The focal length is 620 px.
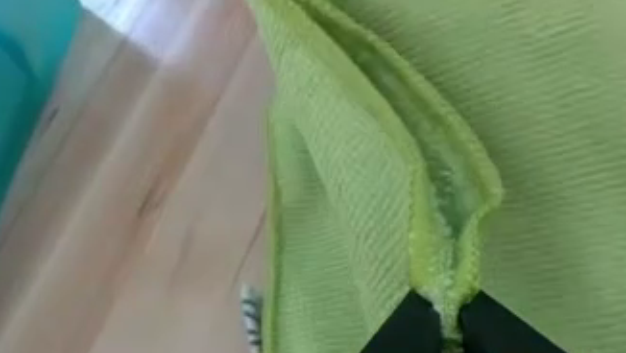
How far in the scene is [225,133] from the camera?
23.8 centimetres

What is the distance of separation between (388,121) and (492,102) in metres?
0.032

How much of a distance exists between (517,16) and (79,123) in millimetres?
205

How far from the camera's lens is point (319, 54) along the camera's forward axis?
5.35 inches

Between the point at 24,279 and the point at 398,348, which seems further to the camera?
the point at 24,279

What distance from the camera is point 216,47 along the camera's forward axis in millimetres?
272

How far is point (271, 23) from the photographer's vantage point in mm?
148

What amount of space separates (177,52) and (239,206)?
0.100m

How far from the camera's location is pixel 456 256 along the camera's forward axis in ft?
0.348

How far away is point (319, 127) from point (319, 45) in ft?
0.059

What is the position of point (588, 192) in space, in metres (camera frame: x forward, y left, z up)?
(0.128, -0.060, -0.003)

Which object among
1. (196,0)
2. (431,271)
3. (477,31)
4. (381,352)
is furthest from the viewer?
(196,0)

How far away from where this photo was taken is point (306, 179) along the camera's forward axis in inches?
6.74

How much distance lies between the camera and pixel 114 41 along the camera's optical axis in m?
0.312

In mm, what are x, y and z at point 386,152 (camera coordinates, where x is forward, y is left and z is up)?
(120, -14, 5)

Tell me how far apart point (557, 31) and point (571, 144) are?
0.094 feet

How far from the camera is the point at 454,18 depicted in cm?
15.0

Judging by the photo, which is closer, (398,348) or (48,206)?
(398,348)

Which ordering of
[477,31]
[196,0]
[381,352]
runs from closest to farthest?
[381,352], [477,31], [196,0]

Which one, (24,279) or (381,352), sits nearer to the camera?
(381,352)

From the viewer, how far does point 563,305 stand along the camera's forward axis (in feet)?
0.404

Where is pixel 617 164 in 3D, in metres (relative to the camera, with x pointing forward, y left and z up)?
(0.128, -0.066, 0.003)

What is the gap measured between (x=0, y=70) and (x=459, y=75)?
22.0 cm
